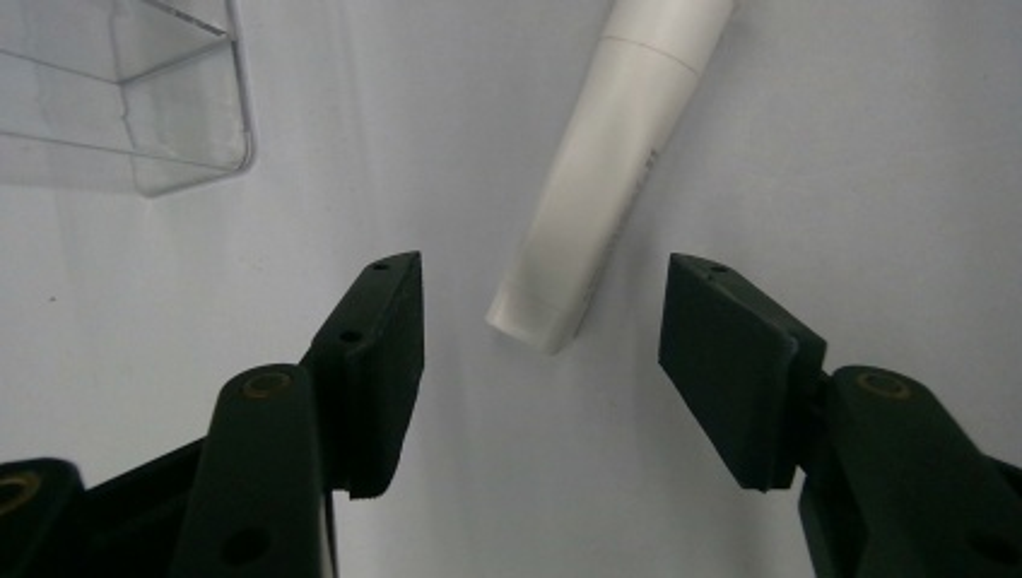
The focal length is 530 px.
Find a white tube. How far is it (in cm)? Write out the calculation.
Position in the image: (608, 169)
Opposite edges: (563, 141), (644, 179)
Apparent span = √((644 − 563)² + (179 − 141)²) = 89 px
Real span ≈ 2.0 cm
Distance = focal length × real span / apparent span = 530 × 2.0 / 89 = 11.9 cm
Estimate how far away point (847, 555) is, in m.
0.061
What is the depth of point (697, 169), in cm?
13.0
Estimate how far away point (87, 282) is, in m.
0.210
